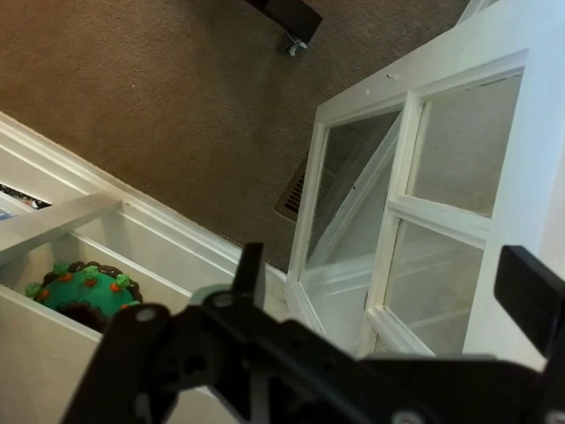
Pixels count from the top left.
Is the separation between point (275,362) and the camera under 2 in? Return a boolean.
false
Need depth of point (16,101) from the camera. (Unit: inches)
Around 43.4 in.
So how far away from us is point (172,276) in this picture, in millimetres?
Point (172,276) sits about 1108 mm away.
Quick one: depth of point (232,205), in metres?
Maybe 1.210 m.
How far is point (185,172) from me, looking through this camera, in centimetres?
Around 118.0 cm.
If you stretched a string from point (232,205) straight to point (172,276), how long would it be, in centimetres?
25.0 cm or so.
